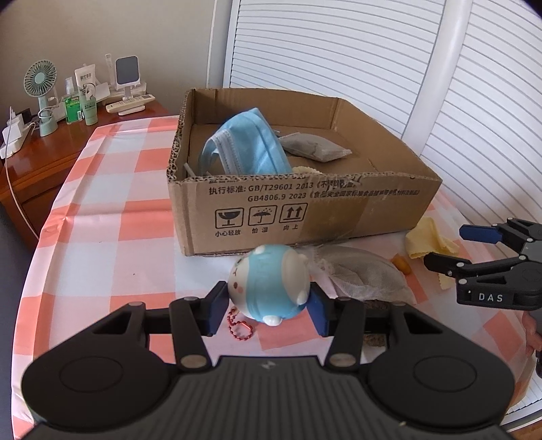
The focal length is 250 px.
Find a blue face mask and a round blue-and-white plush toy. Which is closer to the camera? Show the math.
Blue face mask: at (247, 147), depth ≈ 19.2 cm
Round blue-and-white plush toy: at (270, 280), depth ≈ 12.3 cm
Comparison: 12.3 < 19.2
Closer: round blue-and-white plush toy
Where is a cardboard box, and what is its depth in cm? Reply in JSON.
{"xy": [381, 188], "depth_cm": 19.3}
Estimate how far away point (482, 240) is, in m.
0.204
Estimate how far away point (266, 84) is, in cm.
73.7
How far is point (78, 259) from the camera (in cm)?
18.0
